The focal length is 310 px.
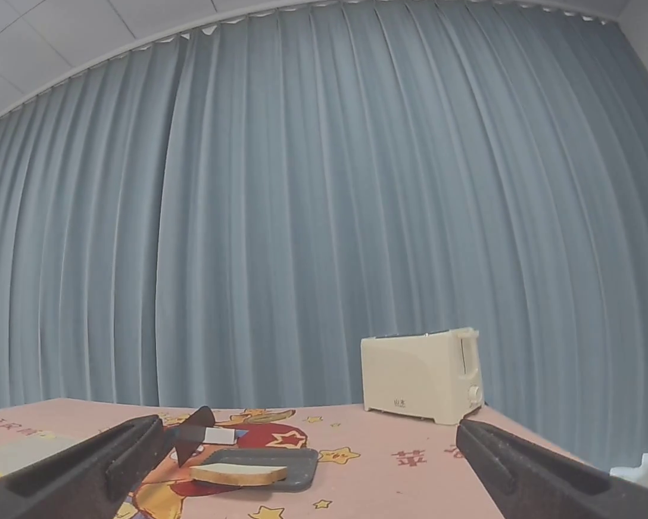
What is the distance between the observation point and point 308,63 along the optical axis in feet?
5.005

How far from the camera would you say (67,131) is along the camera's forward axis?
158.9 centimetres

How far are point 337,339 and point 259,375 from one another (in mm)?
352

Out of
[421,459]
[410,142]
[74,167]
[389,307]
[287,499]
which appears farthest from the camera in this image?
[74,167]

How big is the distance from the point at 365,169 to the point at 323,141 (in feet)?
0.768

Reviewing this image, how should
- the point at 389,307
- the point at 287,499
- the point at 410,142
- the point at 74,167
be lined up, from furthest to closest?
the point at 74,167 → the point at 410,142 → the point at 389,307 → the point at 287,499

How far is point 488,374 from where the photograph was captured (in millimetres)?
1112

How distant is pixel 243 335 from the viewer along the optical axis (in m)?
1.223

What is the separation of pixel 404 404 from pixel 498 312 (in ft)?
2.770

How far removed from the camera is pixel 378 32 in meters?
1.535

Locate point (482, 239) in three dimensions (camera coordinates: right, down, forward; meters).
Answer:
(0.671, -0.086, 1.230)

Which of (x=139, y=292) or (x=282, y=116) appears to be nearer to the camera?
(x=139, y=292)

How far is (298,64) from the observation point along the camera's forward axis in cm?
153.2

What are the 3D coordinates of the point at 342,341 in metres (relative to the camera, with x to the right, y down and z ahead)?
(0.074, 0.319, 1.186)

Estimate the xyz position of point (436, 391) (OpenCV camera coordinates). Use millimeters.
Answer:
(195, 227, 491)

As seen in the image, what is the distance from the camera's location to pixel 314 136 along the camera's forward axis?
4.616 feet

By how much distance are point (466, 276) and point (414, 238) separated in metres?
0.268

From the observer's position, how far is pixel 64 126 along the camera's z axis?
5.367 ft

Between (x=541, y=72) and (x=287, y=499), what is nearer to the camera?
(x=287, y=499)

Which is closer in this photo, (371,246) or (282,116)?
(371,246)

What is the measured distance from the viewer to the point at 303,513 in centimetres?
25.4

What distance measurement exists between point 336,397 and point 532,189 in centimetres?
124.6

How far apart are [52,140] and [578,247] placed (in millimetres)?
3139
